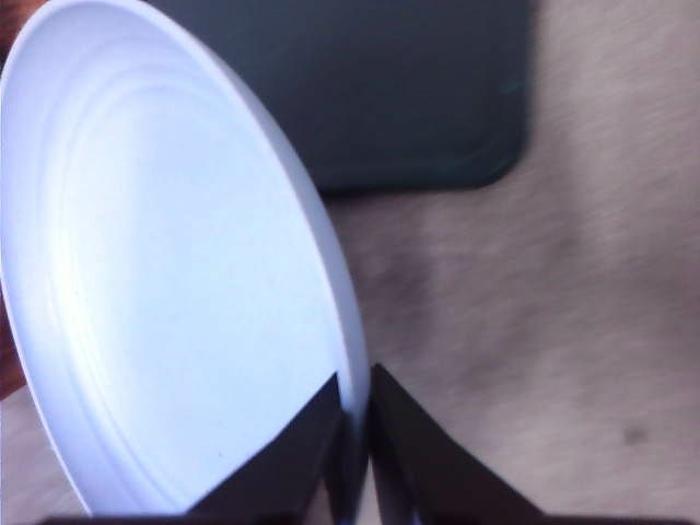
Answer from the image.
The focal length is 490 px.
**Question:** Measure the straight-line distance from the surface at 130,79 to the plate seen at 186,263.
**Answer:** 59 mm

